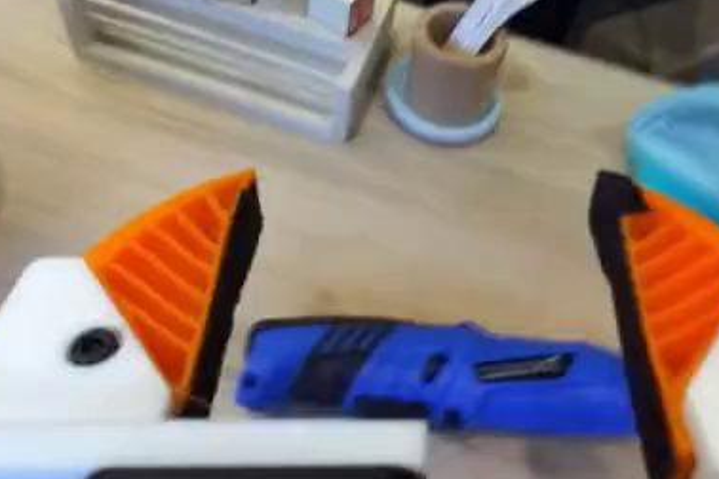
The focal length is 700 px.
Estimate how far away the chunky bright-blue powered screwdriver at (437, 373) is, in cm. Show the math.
Actual span ≈ 4.6 cm
Edges: (434, 426), (440, 325)
Apparent span = √((440 - 434)² + (426 - 325)²) = 101 px
Distance from the camera = focal length × actual span / apparent span = 700 × 4.6 / 101 = 31.9 cm
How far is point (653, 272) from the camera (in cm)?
15.1
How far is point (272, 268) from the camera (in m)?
0.38
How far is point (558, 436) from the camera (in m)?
0.35
